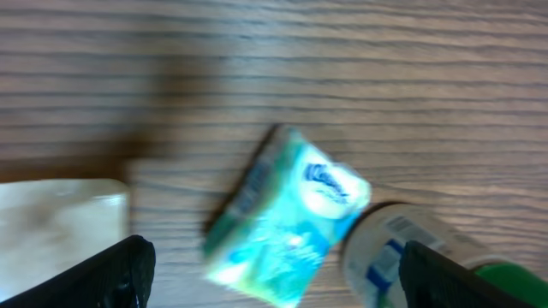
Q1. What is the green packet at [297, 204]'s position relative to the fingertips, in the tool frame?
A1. right 0.010 meters, up 0.001 meters, forward 0.026 meters

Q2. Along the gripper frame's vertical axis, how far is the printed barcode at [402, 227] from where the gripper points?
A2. down 0.030 meters

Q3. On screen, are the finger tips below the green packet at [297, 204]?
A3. yes

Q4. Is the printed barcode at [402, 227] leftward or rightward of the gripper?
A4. right

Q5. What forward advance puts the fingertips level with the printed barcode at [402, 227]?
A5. 0.048 meters

